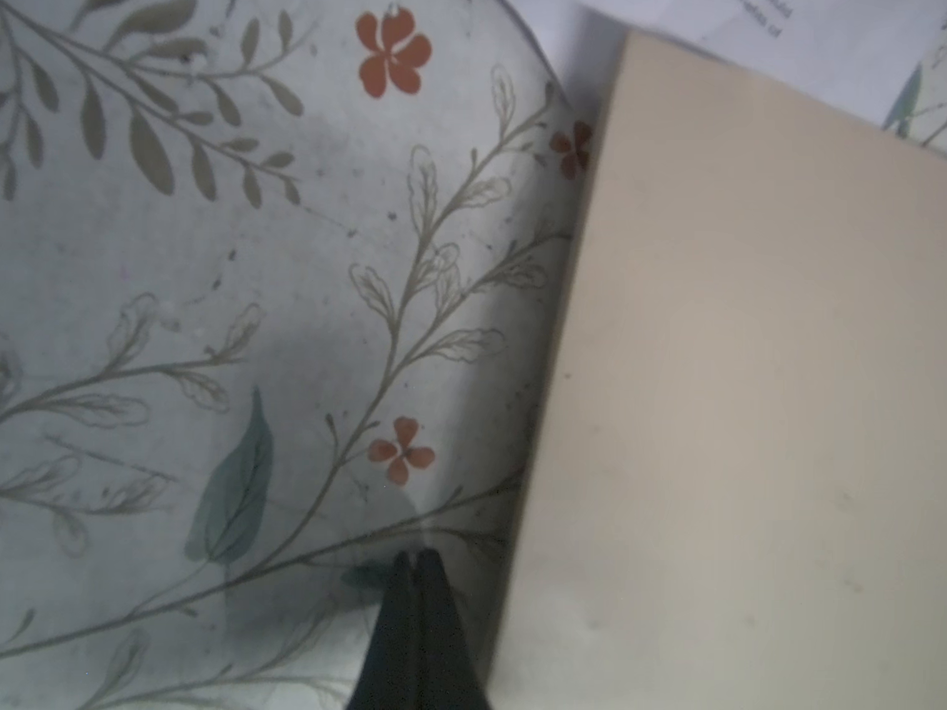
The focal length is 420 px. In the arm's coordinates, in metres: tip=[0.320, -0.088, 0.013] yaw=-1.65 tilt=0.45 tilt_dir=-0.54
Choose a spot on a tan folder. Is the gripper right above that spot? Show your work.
Tan folder: at (774, 252)
Going straight down, the gripper lands at: (408, 570)
Gap right in the picture ≈ 0.086 m
Gap up in the picture ≈ 0.069 m
Picture right, in the arm's axes = (cos(yaw), sin(yaw)) = (cos(-1.65), sin(-1.65)) = (-0.079, -0.997)
Picture up, in the arm's axes = (-sin(yaw), cos(yaw)) = (0.997, -0.079)
Move = gap right * picture right + gap up * picture up = 0.086 * (-0.079, -0.997) + 0.069 * (0.997, -0.079) = (0.062, -0.091) m
New position = tip + move = (0.320, -0.088) + (0.062, -0.091) = (0.382, -0.179) m
Length of the move = sqrt(0.062^2 + (-0.091)^2) = 0.110 m
Lined up (within 0.02 m)? 0.110 >= 0.02, so no
